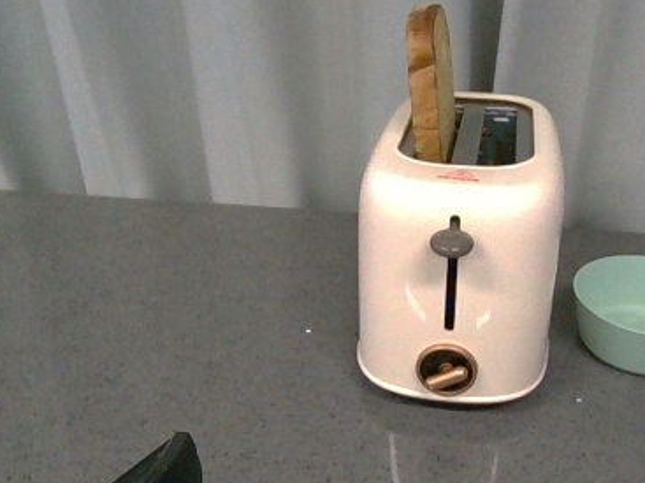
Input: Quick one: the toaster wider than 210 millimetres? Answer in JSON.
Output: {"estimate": false}
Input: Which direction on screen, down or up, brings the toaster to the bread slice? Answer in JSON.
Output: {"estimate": "up"}
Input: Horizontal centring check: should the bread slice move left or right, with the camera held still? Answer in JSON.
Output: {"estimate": "left"}
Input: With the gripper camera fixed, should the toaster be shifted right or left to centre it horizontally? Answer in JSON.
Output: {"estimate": "left"}
